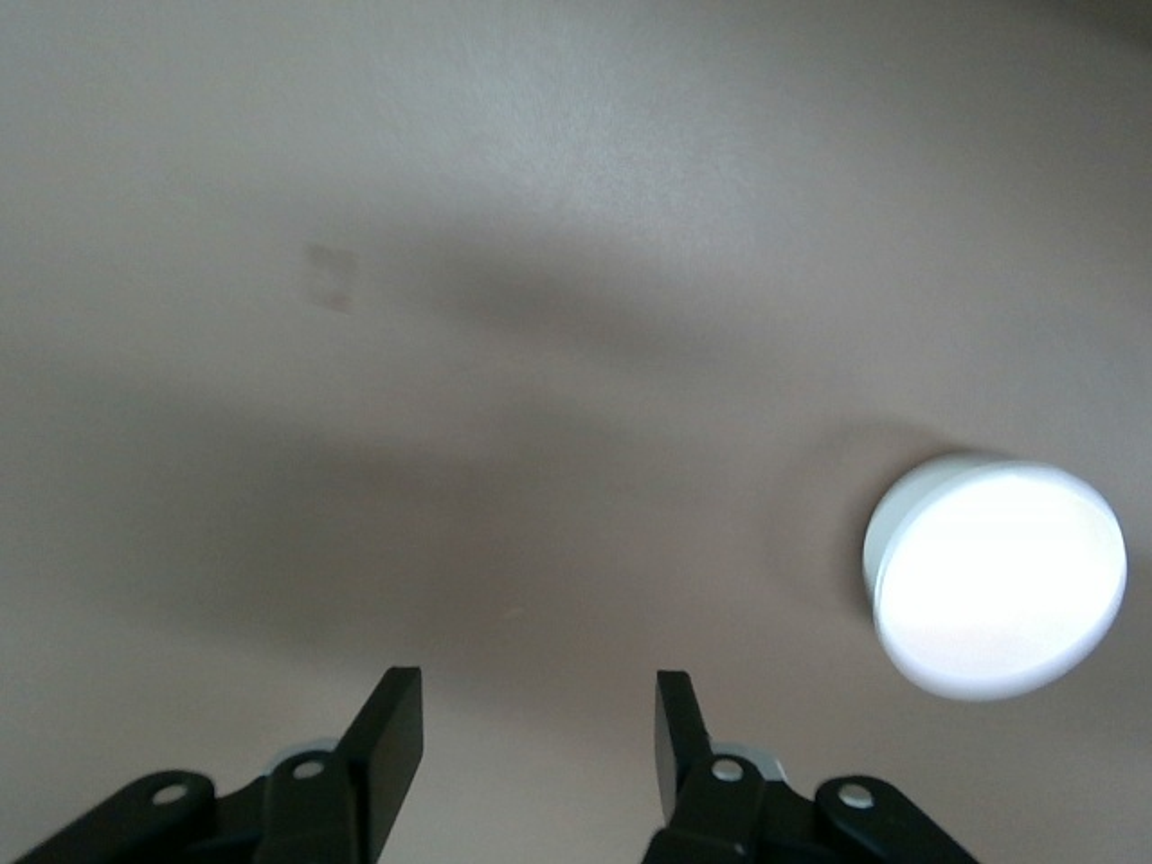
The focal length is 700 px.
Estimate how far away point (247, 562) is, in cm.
38.0
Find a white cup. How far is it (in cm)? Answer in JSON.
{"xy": [994, 575], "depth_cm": 34.6}
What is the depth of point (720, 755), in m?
0.117
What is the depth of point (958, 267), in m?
0.339
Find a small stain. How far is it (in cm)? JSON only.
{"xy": [328, 276], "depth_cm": 33.2}
